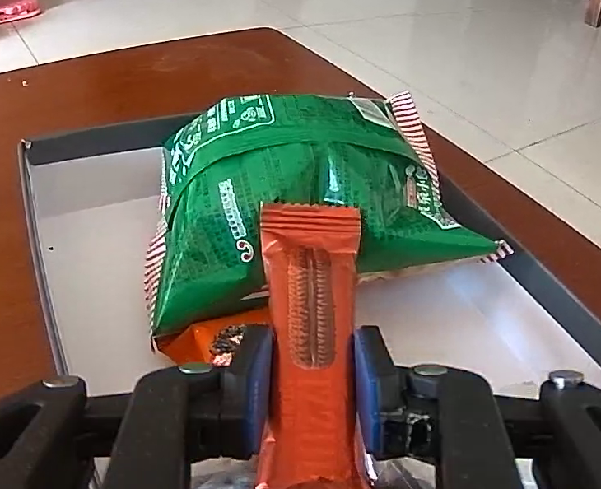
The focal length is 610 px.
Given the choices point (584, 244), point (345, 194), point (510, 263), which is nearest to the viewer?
point (345, 194)

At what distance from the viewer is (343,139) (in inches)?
8.65

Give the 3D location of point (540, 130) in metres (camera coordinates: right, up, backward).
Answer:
(0.599, 0.279, -1.442)

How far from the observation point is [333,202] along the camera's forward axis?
206mm

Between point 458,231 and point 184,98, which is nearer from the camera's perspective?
point 458,231

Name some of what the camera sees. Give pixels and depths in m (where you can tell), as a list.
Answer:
- grey tray (43, 241)
- green snack bag (306, 192)
- orange snack bar (310, 307): 0.145 m

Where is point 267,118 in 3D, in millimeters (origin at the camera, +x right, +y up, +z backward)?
(-12, 45, -218)

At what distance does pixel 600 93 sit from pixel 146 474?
196.8 cm

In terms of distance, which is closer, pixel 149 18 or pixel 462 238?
pixel 462 238

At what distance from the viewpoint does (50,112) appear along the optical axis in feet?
1.16

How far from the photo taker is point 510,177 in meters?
1.24

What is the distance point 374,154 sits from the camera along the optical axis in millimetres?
223

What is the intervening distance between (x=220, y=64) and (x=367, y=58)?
4.351ft

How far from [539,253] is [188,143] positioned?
7.16 inches

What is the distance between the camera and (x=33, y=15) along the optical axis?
168.0cm

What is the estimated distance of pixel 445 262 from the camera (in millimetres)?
215

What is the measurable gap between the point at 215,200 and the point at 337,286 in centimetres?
7.0

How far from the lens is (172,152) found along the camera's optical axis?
243 millimetres
